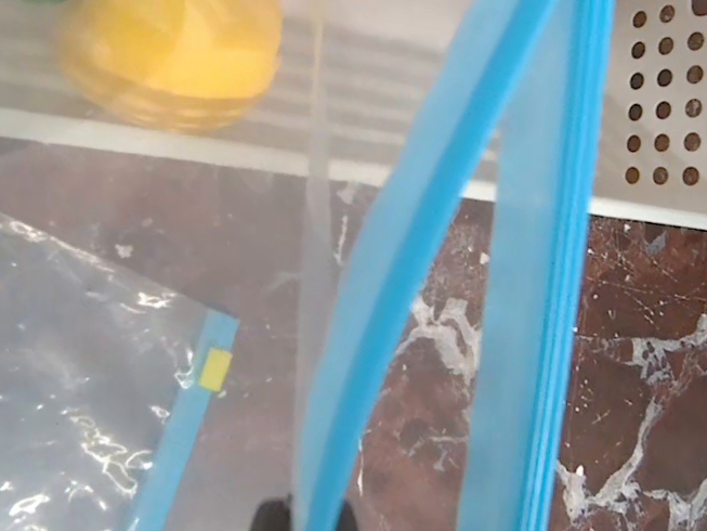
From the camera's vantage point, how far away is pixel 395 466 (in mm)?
339

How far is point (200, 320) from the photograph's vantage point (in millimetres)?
272

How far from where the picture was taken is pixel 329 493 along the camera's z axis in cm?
8.2

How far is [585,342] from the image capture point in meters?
0.396

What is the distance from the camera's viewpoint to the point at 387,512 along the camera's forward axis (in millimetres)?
338

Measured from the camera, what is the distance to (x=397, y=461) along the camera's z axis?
339mm

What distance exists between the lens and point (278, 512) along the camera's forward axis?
3.78 inches

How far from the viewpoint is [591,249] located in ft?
1.296
